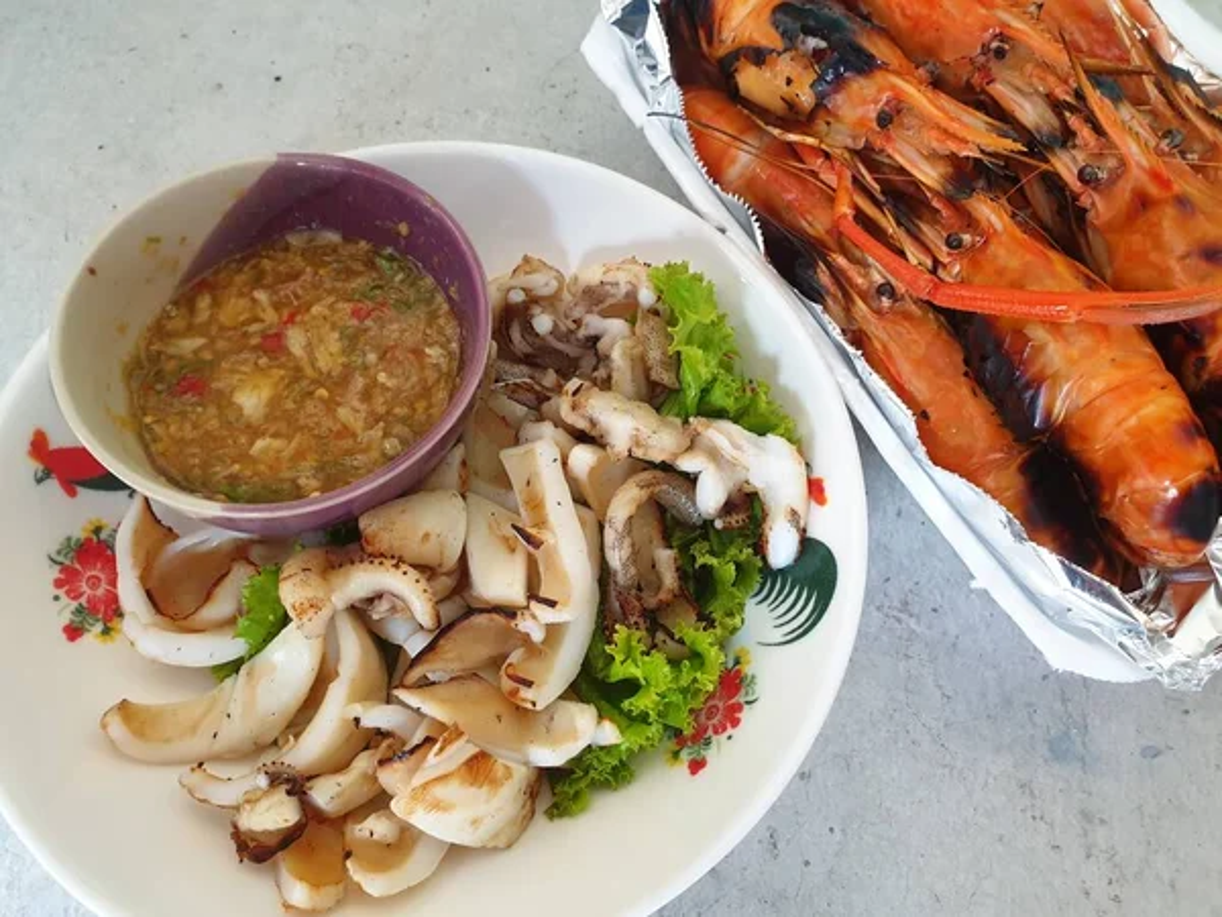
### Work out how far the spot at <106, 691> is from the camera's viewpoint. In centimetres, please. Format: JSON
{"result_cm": 40}

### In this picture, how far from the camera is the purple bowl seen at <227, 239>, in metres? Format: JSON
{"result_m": 0.42}

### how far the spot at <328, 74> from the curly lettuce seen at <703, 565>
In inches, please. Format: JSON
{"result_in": 9}

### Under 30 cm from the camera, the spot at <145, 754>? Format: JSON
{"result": false}

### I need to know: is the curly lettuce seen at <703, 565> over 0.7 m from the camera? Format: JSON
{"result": false}

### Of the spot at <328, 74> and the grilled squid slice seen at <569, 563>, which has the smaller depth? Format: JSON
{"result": "grilled squid slice seen at <569, 563>"}

